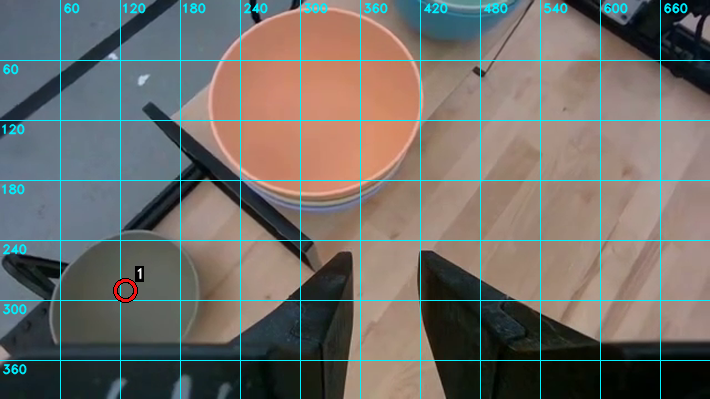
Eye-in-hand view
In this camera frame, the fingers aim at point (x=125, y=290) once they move down.
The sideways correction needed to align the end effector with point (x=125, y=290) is 29 cm to the left.
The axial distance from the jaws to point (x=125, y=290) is 27 cm.
